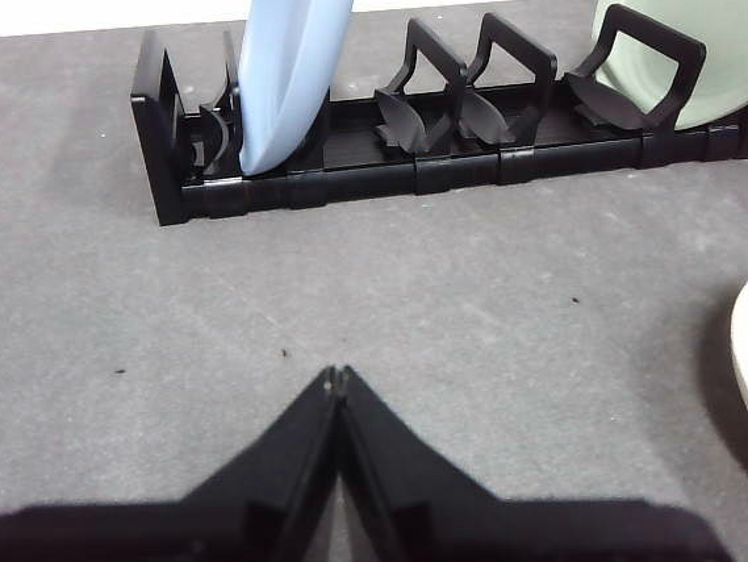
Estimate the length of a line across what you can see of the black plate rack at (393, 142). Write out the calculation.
Real span ≈ 33.9 cm
Opposite edges: (138, 130), (703, 64)
Span in the image = √((703 - 138)² + (130 - 64)²) = 569 px
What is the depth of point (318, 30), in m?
0.267
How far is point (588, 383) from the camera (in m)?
0.259
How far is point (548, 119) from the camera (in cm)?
45.3
